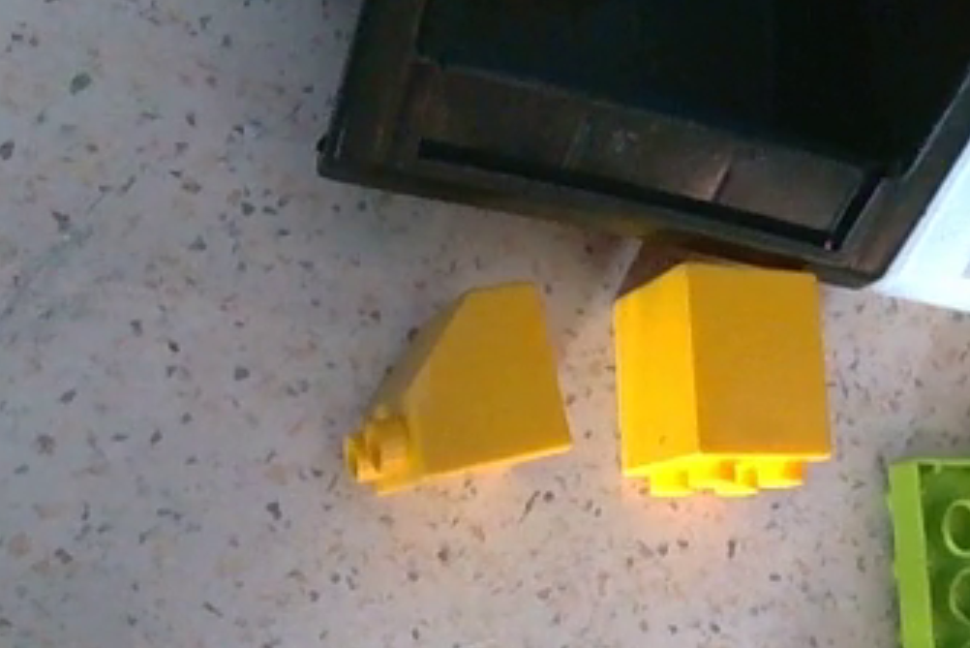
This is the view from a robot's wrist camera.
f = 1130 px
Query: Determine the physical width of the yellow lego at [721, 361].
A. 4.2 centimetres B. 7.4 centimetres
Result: A.
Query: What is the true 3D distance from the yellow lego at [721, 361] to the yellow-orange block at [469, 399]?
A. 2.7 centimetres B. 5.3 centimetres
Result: B.
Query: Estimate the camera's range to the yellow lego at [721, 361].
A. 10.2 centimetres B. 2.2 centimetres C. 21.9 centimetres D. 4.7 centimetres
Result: C.
